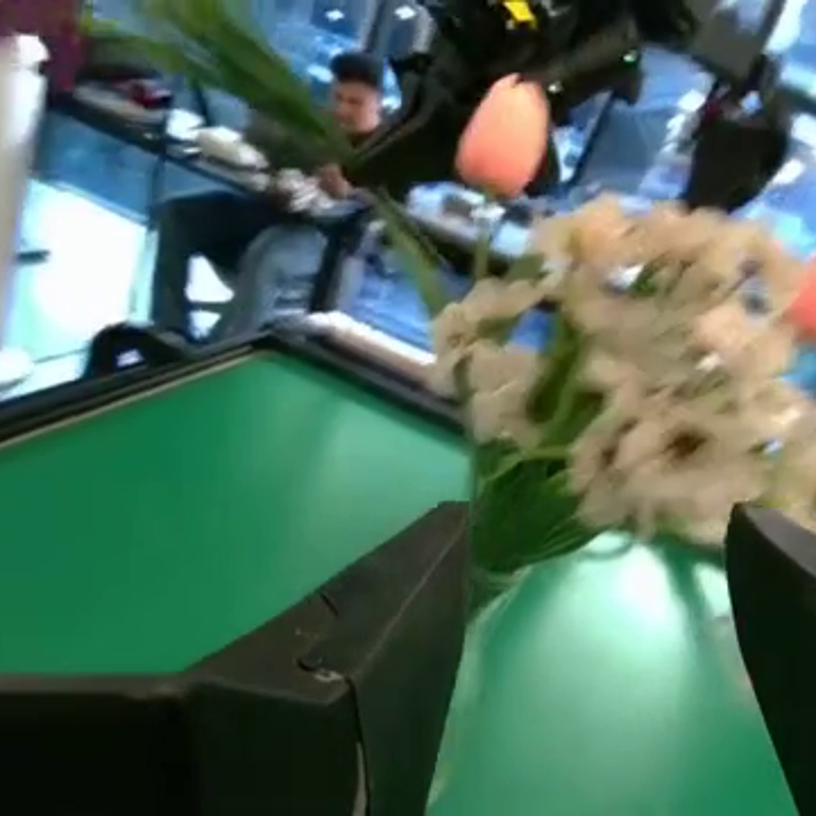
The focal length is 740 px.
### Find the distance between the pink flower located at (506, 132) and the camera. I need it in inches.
Approximately 12 inches.

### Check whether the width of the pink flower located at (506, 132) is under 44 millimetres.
Yes.

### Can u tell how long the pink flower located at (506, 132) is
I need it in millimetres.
Approximately 49 millimetres.

